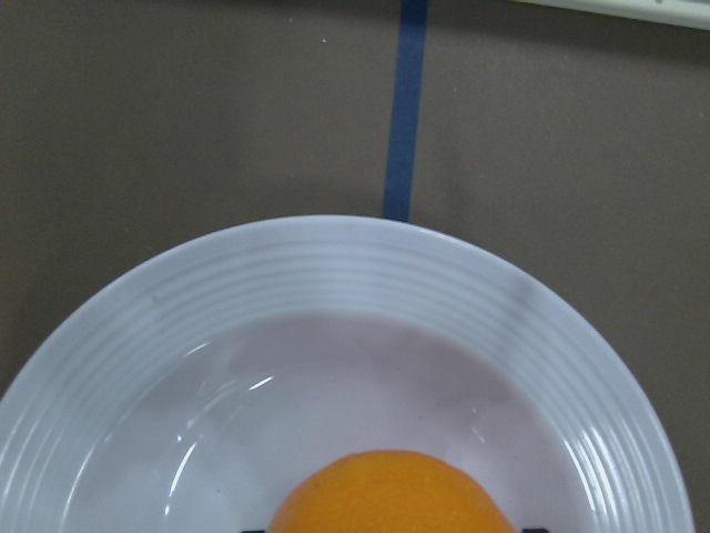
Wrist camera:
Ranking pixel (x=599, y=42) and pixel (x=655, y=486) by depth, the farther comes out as pixel (x=599, y=42).
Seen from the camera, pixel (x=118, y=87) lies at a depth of 20 cm.
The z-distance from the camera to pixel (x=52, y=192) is 19 cm.
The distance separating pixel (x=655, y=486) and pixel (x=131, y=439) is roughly 17 cm.
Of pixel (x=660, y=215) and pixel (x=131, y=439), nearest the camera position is pixel (x=131, y=439).
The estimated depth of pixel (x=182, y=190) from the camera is 19 cm.
